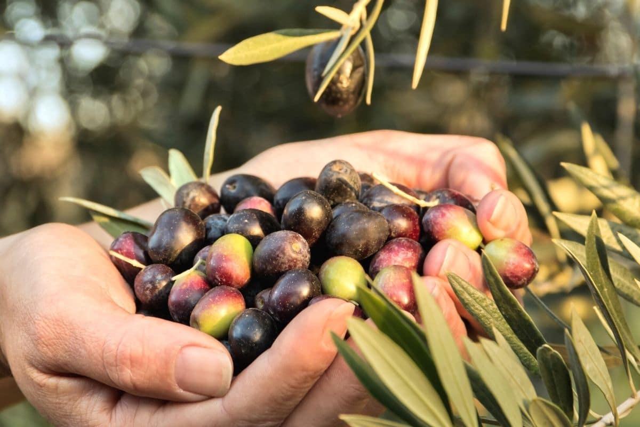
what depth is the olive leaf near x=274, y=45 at 27.9 centimetres
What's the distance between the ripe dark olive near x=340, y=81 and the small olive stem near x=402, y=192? 4.0 centimetres
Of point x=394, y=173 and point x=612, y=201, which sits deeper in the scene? point x=394, y=173
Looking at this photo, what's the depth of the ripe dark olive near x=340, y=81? 33.6 centimetres
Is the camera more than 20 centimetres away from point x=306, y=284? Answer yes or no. yes
